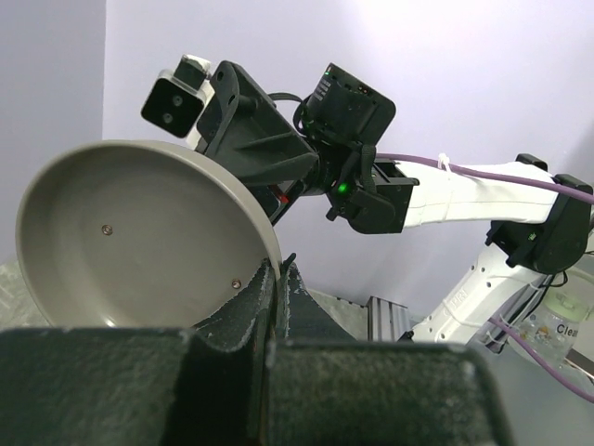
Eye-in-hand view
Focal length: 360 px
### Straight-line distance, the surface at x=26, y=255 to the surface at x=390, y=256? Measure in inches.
~30.1 inches

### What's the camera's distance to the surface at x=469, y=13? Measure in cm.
Approximately 61.3 centimeters.

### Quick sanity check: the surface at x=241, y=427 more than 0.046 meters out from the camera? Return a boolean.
True

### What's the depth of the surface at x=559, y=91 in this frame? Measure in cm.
Maybe 64.3 centimeters.

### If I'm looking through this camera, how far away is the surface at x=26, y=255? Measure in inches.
5.9 inches from the camera.

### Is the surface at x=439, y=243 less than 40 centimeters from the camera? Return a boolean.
False

